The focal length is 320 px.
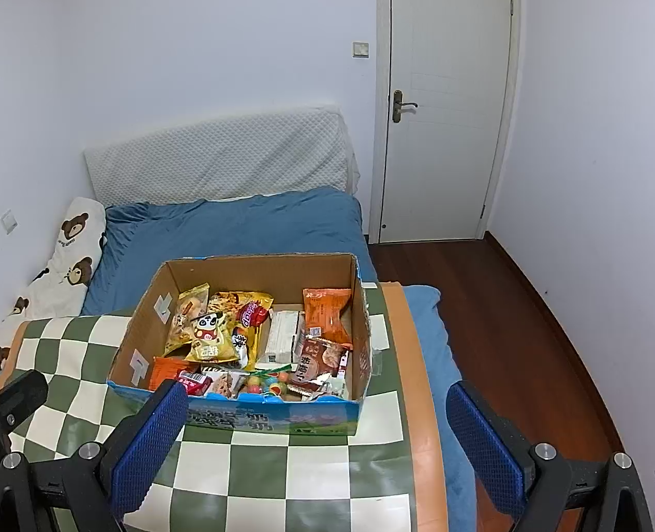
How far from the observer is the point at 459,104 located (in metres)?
1.61

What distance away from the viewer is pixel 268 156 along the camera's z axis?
1.61m

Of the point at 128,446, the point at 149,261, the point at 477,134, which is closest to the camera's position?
the point at 128,446

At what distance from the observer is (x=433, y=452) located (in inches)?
13.56

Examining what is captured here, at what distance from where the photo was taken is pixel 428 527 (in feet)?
0.90

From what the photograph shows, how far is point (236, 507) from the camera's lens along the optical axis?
30.2 centimetres

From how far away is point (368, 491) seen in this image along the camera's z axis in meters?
0.32

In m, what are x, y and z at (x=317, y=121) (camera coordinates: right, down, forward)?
(-0.048, -0.758, 1.552)

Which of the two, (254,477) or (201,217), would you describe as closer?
(254,477)

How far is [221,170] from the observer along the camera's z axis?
5.313 ft

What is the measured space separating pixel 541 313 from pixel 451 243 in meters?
0.81

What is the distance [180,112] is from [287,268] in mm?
1451

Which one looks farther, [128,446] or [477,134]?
[477,134]

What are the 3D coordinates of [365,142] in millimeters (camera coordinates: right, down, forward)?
(218, -703, 1722)

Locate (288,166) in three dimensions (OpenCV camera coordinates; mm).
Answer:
(-206, -540, 1659)

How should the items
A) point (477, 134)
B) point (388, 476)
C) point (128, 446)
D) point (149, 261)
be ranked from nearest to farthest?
point (128, 446)
point (388, 476)
point (149, 261)
point (477, 134)

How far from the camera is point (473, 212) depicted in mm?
2083

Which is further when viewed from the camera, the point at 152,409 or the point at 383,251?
the point at 383,251

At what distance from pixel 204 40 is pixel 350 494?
1.83 meters

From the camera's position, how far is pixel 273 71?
4.649 ft

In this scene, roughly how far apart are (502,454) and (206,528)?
40.0cm

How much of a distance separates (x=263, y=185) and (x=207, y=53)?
2.682 ft

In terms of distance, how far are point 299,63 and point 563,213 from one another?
62.90 inches
